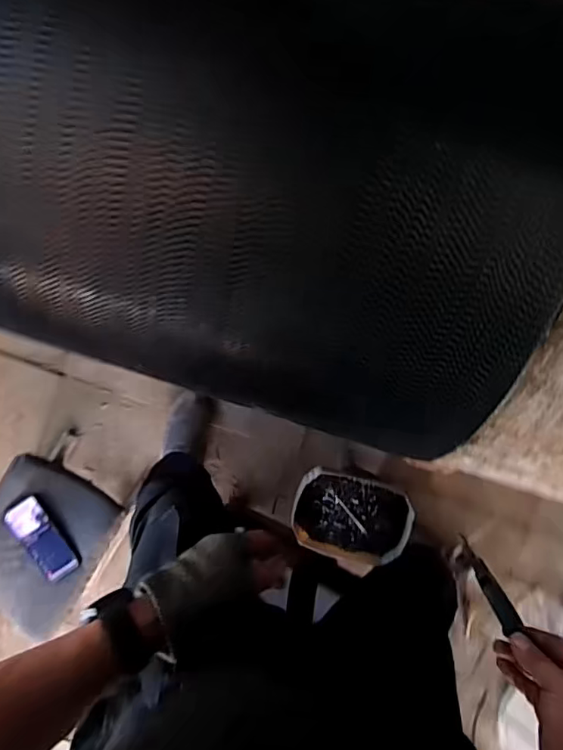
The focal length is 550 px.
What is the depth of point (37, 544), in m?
1.056
